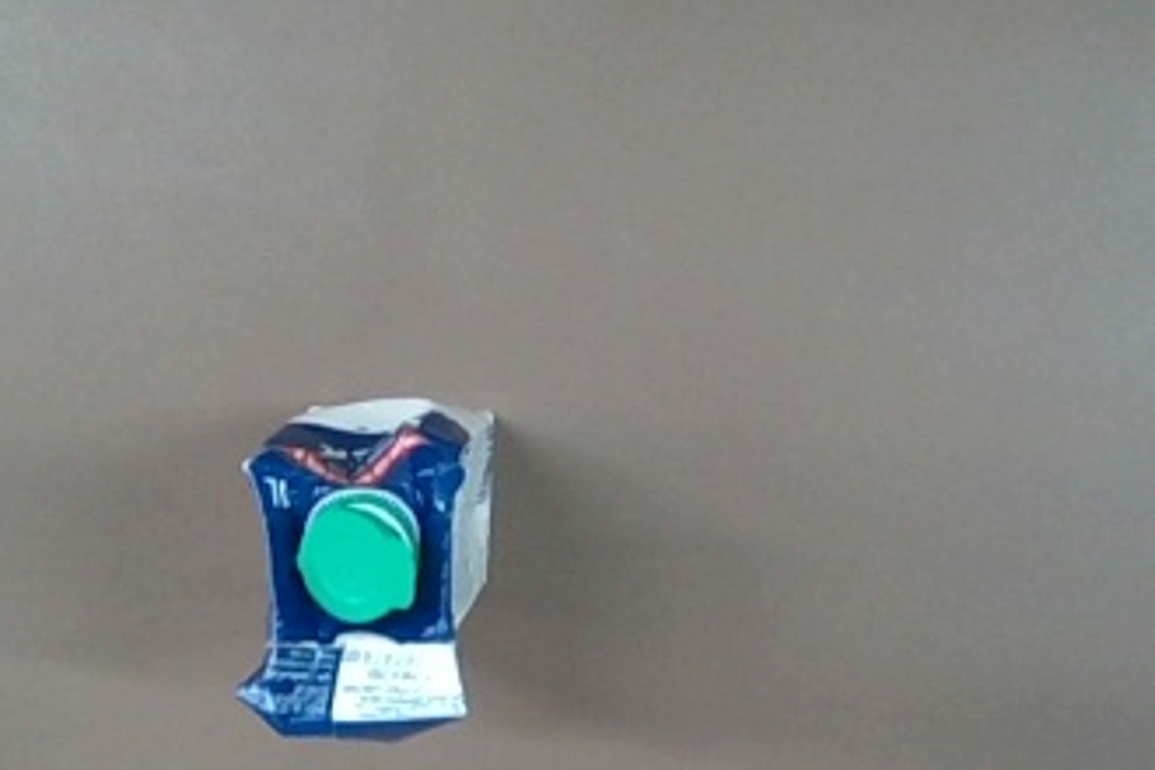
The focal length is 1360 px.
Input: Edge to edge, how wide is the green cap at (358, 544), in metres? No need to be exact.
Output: 0.03 metres
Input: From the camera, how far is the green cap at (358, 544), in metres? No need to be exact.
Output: 0.34 metres
